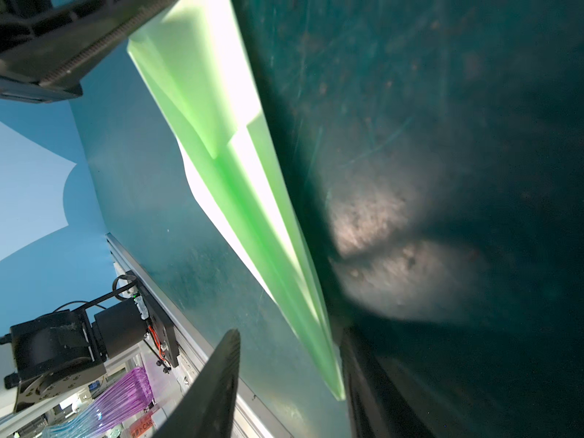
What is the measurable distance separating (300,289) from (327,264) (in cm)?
1.7

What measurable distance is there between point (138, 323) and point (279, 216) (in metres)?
0.35

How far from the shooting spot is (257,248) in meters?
0.12

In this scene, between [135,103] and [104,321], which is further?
[104,321]

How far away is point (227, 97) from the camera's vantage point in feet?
0.33

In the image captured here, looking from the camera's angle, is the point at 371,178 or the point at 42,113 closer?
the point at 371,178

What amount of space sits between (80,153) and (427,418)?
67.8 cm

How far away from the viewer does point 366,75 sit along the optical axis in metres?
0.07

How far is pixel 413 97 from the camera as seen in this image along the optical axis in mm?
59

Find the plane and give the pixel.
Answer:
[239,181]

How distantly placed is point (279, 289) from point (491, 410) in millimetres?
77

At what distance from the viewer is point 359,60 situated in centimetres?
6.5

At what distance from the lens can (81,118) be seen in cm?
42.3

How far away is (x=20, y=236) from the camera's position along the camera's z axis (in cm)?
48.5

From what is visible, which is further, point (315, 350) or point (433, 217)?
point (315, 350)

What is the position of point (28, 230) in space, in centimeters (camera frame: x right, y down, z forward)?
(-53.3, 2.1, 49.0)

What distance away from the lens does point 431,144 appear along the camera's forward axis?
5.9cm

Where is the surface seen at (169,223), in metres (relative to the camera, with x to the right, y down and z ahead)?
(-0.110, 0.003, 0.218)
